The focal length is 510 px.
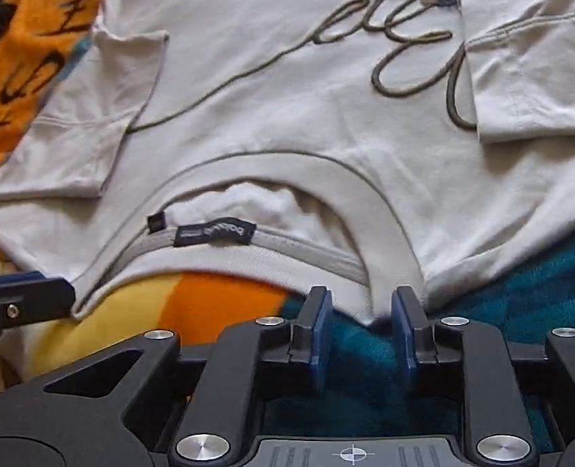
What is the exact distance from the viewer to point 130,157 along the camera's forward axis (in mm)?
286

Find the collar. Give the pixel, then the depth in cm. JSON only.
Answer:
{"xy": [253, 246], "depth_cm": 19.9}

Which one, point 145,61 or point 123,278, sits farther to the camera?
point 145,61

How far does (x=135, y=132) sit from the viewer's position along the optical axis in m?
0.302

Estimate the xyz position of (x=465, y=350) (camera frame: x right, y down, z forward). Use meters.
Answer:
(0.031, 0.021, 0.085)

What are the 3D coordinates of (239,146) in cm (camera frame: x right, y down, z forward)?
(-2.4, -4.3, 25.0)

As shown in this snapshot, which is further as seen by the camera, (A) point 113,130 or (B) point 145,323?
(A) point 113,130

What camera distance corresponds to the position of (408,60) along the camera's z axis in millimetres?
242

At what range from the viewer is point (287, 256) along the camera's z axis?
0.195 m

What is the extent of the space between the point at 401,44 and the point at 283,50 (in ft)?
0.238

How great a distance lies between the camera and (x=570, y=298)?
0.143 m

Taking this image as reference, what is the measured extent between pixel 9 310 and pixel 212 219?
95 millimetres

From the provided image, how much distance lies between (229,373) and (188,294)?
10.8cm

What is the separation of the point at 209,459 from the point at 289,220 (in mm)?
151

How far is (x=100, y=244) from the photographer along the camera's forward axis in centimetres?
25.1

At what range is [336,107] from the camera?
242mm

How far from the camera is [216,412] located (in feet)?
0.230

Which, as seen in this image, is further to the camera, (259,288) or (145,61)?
(145,61)
